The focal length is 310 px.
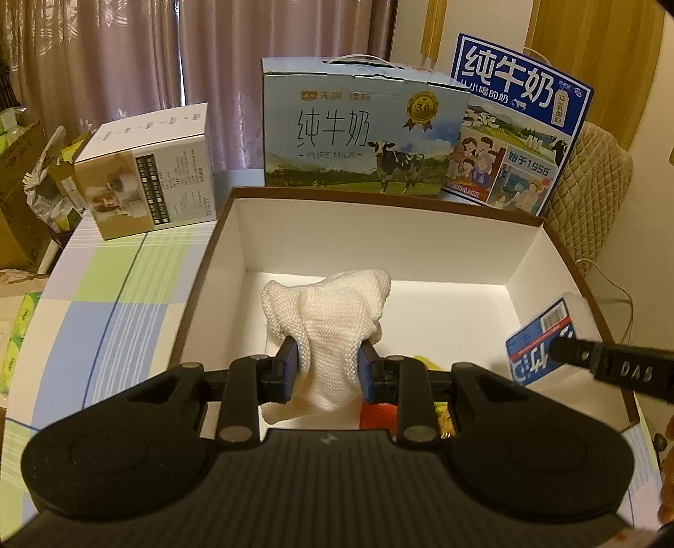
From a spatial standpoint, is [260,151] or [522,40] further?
[260,151]

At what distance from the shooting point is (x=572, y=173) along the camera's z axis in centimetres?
52.4

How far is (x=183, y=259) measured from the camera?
1.211 ft

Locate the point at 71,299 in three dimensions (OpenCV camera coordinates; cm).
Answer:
(-33.0, 3.8, 30.2)

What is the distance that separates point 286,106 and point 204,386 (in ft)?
1.077

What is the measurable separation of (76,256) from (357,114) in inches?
17.14

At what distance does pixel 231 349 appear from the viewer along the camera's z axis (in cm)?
29.0

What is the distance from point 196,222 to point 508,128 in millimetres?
493

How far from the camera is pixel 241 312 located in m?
0.323

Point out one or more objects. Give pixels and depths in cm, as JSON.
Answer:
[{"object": "small white box", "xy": [152, 177], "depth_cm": 33.9}, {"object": "desk", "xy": [127, 287], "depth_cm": 32.9}, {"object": "white knitted cloth", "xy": [333, 321], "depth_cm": 15.3}, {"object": "open box", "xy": [379, 236], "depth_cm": 32.1}]

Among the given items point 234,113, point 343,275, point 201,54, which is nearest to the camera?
point 343,275

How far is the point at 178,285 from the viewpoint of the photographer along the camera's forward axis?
1.120ft

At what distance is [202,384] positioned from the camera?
0.295 feet

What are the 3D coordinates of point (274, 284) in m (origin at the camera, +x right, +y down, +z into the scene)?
(-0.029, 0.008, 0.162)

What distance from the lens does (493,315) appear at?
347 millimetres

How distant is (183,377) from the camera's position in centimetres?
8.6

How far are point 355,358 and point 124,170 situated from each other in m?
0.356

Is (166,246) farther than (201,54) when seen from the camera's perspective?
No
